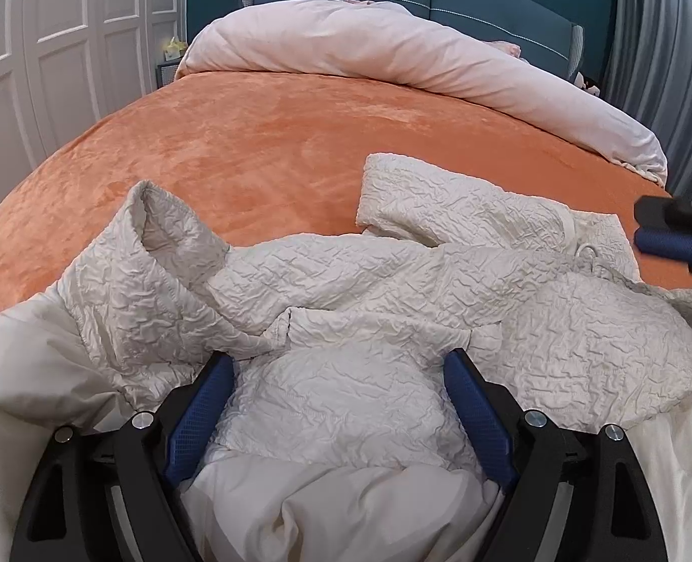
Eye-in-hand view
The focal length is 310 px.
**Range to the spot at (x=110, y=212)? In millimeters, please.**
204 mm

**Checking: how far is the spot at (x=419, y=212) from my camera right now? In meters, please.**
0.160 m

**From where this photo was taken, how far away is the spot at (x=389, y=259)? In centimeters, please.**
12.3 cm

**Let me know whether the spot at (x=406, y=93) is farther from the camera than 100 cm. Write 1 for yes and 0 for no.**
0

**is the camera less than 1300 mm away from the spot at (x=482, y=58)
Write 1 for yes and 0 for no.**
1

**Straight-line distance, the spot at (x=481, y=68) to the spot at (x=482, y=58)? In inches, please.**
1.1 in

